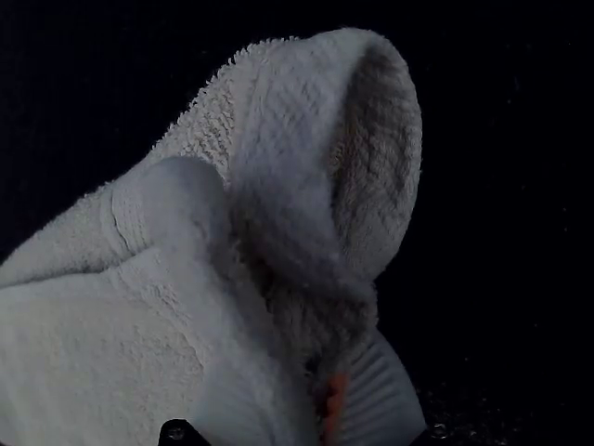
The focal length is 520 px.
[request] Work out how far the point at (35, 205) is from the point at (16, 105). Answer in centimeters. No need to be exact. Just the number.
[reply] 5
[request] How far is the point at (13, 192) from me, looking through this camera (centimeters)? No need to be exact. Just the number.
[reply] 21
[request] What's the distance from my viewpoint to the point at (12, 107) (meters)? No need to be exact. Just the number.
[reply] 0.20
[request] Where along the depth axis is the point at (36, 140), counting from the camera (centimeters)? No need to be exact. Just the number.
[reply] 19
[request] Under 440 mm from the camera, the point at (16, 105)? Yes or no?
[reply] Yes.
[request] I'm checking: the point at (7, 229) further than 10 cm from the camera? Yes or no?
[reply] Yes.
